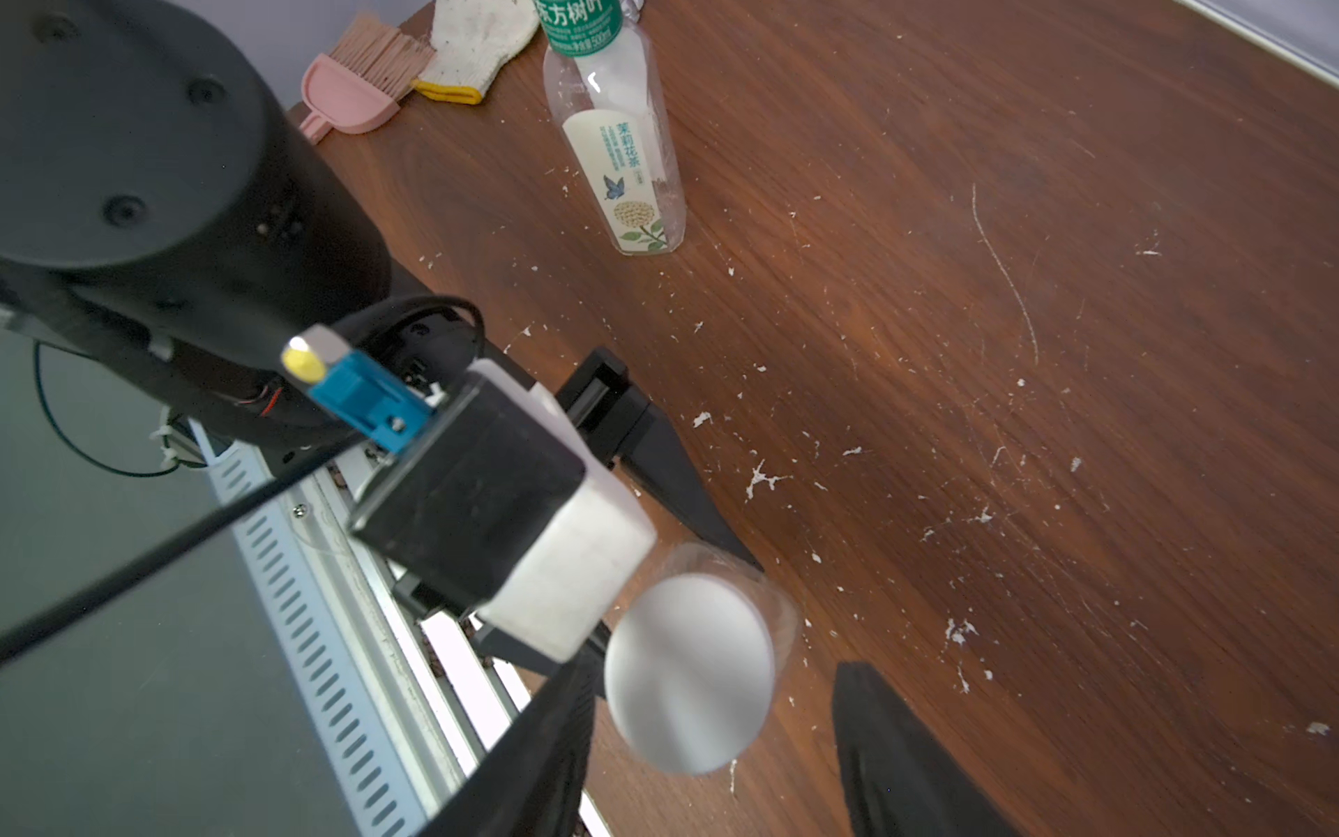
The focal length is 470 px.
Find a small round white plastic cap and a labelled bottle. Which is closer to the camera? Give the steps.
Small round white plastic cap: at (713, 684), depth ≈ 10.6 cm
Labelled bottle: at (602, 79), depth ≈ 25.3 cm
Comparison: 10.6 < 25.3
Answer: small round white plastic cap
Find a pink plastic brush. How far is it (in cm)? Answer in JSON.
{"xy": [360, 79], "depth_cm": 46.0}
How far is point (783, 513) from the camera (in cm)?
31.9
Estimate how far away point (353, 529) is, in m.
0.07
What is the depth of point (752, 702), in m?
0.10
